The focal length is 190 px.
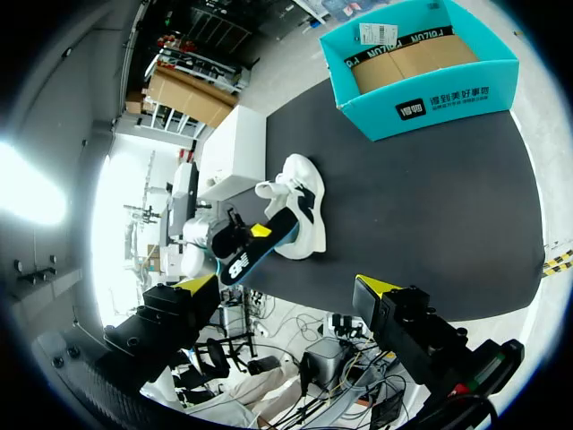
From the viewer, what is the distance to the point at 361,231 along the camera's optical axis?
406 millimetres

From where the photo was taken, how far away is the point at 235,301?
1950 millimetres

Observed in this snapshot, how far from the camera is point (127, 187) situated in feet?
11.27

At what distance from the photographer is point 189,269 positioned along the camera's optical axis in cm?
51.0

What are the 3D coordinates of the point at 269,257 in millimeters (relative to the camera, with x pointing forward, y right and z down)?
(630, -64, 157)

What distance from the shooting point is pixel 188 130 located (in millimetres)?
4613

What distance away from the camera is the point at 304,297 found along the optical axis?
498 millimetres

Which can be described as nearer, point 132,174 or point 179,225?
point 179,225

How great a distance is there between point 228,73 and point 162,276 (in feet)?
14.76

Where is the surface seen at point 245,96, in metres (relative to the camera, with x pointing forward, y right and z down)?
(2.834, -0.740, -2.016)

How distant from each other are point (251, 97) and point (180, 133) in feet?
9.74

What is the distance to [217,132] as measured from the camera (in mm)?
788

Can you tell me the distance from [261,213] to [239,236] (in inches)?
9.21

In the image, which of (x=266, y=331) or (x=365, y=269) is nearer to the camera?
(x=365, y=269)

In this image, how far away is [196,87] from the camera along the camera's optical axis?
101.08 inches

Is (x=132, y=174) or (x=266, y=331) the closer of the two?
(x=266, y=331)

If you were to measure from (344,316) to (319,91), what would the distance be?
1169mm
